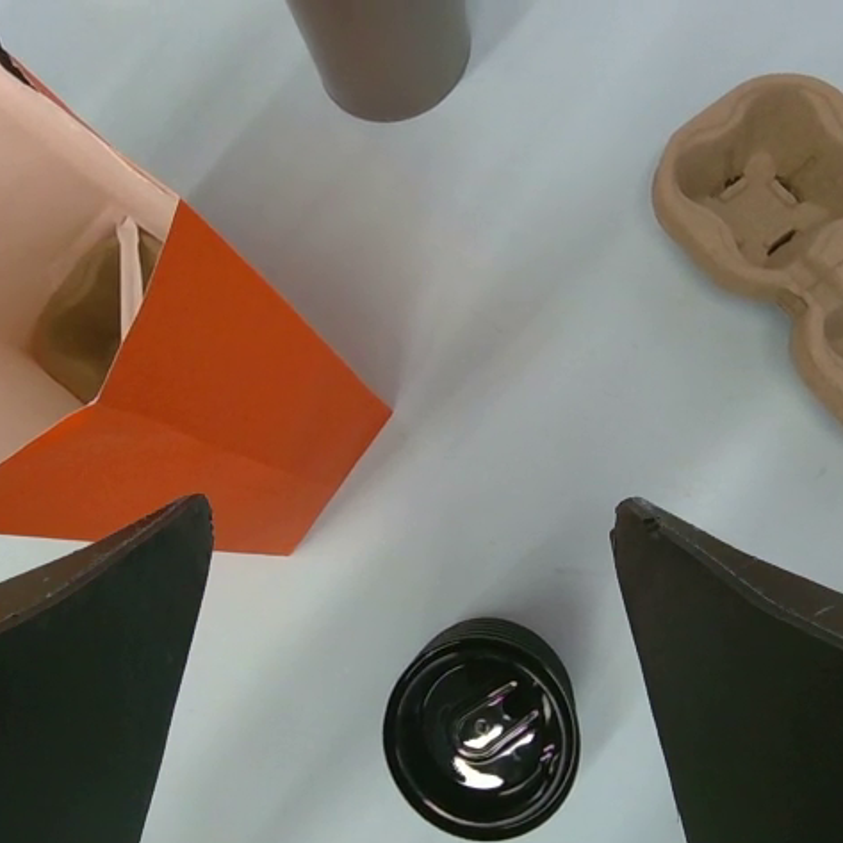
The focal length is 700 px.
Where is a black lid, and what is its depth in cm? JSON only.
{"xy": [482, 726], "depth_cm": 32.7}
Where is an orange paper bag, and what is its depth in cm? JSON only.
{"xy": [65, 360], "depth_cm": 43.6}
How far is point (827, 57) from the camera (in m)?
0.422
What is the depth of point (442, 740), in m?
0.328
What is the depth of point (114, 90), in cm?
51.0
